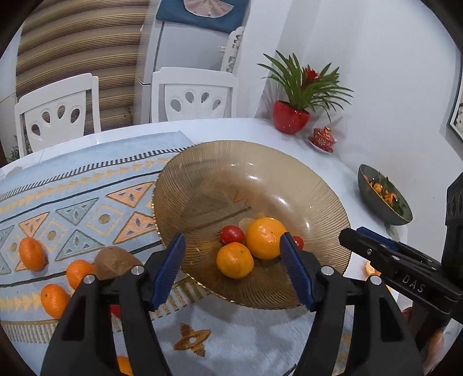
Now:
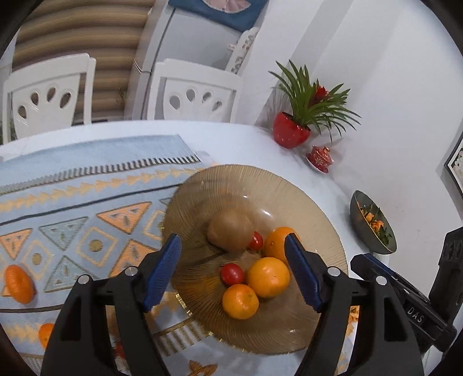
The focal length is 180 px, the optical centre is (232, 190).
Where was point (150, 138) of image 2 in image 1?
[155, 136]
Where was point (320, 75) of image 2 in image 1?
[309, 60]
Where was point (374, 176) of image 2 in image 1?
[379, 148]
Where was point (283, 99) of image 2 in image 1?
[278, 89]
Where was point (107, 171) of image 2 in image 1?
[116, 163]
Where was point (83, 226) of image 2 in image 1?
[94, 205]
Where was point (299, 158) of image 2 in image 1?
[303, 142]
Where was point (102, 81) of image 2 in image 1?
[108, 100]
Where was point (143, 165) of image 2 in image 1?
[148, 156]
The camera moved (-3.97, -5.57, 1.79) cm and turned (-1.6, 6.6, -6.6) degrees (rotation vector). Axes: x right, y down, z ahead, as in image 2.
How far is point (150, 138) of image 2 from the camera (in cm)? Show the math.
In image 1: (155, 136)
Lens distortion: too large to triangulate
Estimated depth ≈ 36.6 cm
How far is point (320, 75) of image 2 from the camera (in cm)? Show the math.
In image 1: (309, 60)
Lens distortion: too large to triangulate
Estimated depth ≈ 59.8 cm
